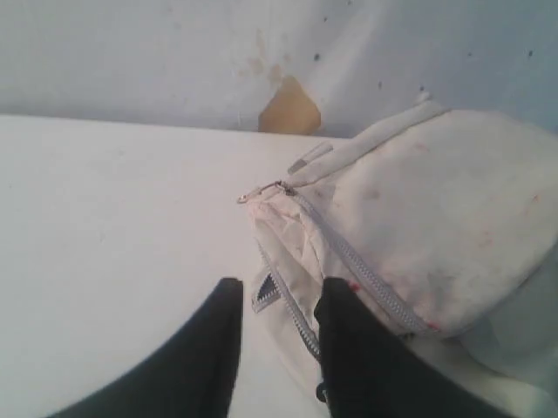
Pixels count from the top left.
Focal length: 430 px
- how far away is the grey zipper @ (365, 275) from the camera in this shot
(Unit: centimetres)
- 37.5 cm
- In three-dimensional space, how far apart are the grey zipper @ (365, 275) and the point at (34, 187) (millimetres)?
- 500 mm
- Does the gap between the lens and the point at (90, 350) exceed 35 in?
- no
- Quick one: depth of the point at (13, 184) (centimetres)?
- 62.6 cm
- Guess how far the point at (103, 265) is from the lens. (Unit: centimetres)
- 51.9 cm
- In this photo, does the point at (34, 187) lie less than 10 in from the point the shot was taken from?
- no
